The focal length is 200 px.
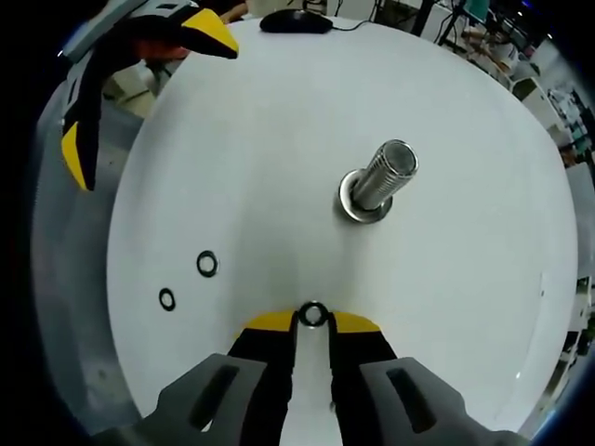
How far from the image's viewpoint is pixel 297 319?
105 mm

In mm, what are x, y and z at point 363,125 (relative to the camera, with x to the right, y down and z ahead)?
(50, -86, 147)

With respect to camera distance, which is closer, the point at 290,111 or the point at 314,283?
the point at 314,283

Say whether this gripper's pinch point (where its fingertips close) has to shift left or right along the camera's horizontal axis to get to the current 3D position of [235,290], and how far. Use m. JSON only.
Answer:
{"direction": "left", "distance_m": 0.051}

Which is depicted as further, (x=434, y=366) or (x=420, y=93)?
(x=420, y=93)

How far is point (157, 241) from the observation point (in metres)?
0.131

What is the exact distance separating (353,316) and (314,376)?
0.217 feet

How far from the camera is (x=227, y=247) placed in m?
0.130

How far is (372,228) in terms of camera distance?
0.432 ft

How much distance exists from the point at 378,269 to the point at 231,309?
4.18 inches

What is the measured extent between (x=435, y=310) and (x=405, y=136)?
0.150 m

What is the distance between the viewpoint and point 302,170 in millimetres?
139

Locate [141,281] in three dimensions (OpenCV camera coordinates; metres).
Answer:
(-0.143, 0.047, 0.125)

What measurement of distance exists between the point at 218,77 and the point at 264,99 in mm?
84

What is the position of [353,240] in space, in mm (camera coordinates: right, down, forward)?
(33, 9, 130)

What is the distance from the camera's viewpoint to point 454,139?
0.147 metres

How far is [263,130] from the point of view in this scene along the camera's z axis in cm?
14.6

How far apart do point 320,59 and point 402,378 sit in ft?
0.902

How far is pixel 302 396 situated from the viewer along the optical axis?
10.9 centimetres

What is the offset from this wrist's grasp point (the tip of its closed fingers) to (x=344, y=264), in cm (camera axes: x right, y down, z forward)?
(2.2, -3.7, 0.2)

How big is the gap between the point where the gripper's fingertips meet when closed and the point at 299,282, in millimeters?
26

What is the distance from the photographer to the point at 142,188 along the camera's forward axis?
0.140 metres

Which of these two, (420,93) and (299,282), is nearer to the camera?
(299,282)

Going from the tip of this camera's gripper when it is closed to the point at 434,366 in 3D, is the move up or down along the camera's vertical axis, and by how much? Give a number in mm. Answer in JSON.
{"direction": "down", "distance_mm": 59}

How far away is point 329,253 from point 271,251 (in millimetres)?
39
